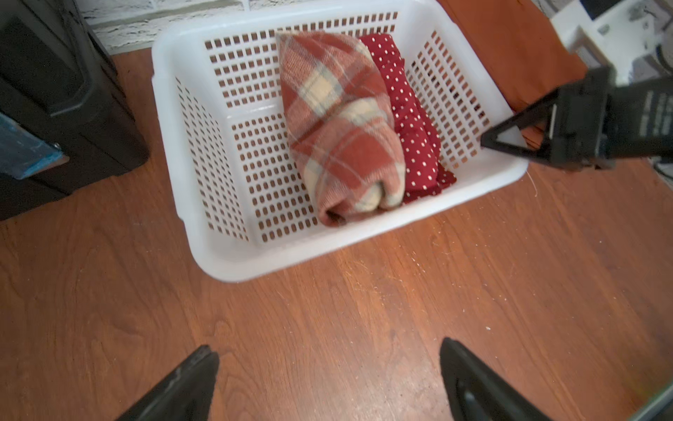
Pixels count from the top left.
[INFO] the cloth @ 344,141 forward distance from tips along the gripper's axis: 0.167 m
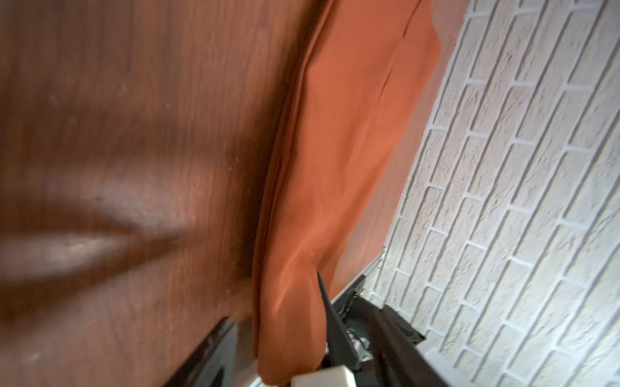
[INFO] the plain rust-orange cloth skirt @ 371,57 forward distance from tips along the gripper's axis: 0.136 m
